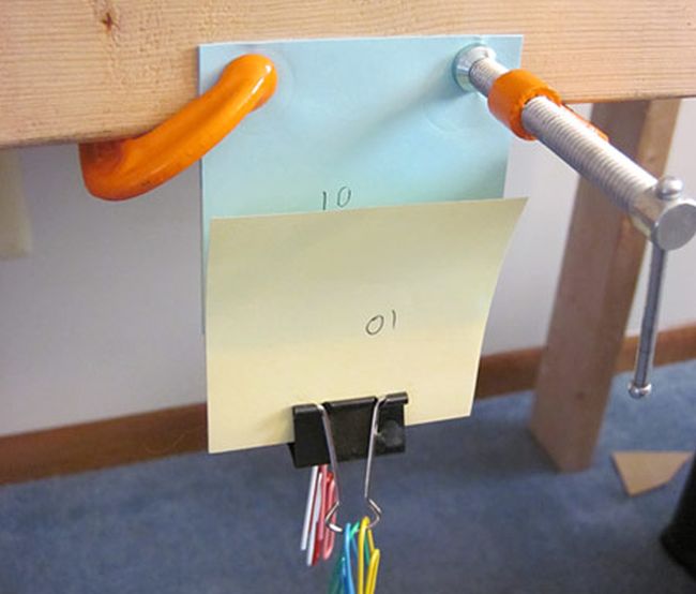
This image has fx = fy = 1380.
I want to know how far the yellow sticky note at (347, 311) is from the pale blue card at (357, 129). Report lengths in mm. Format: JSON Answer: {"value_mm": 45}
How distant is the silver metal rod at (649, 326) from the spot at (131, 101)? Report lengths in mm. Format: JSON Answer: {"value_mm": 125}
Depth estimate for the yellow sticky note, please. Report lengths in mm. Format: JSON Answer: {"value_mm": 342}
How far are the spot at (583, 146) and the black binder clip at (348, 429) from each other? Report lengths in mm. Format: JSON Answer: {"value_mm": 104}
What's the z-distance of the black binder clip at (348, 429) from the camera? Report lengths in mm. Format: JSON Answer: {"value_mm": 358}
What depth does the camera see the silver metal rod at (649, 326) at? Report lengths in mm. Format: JSON Answer: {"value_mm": 299}
